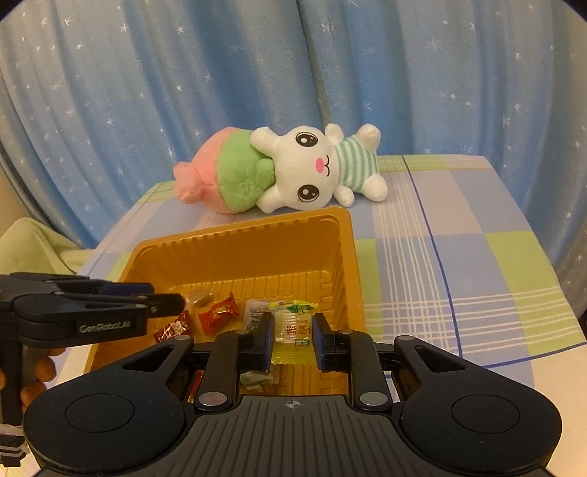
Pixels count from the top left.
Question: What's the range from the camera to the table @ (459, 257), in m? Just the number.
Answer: 0.279

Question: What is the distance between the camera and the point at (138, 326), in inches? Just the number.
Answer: 5.6

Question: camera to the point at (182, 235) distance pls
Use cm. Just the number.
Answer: 31.0

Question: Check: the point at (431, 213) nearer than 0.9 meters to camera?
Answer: yes

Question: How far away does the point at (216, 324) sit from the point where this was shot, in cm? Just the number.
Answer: 27.9

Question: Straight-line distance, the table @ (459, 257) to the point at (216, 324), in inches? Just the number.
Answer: 11.2

